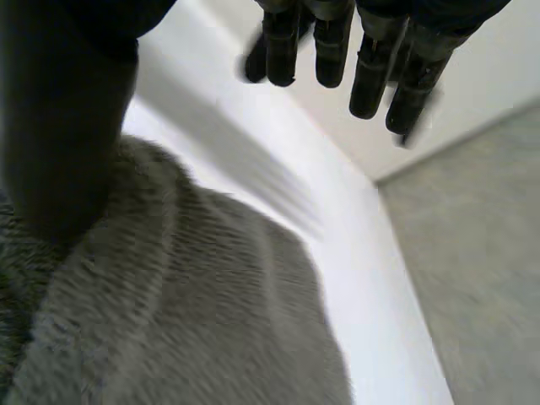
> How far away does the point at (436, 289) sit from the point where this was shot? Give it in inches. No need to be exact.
27in.
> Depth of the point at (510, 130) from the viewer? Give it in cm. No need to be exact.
72cm.
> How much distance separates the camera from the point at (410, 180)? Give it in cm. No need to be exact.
84cm.
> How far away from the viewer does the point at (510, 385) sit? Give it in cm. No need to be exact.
53cm.
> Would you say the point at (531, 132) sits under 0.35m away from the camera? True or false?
False.
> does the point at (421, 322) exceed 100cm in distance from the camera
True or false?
False.
